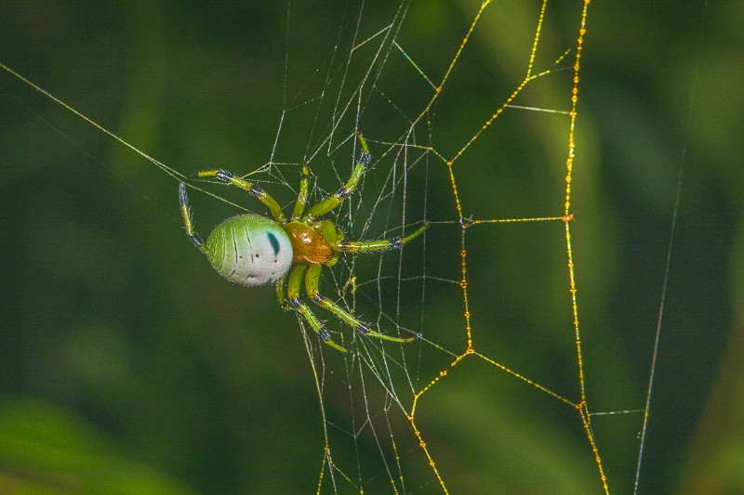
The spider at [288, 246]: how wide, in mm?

15 mm.

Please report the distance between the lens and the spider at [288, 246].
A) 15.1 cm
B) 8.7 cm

B

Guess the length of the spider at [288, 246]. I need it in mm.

22 mm.

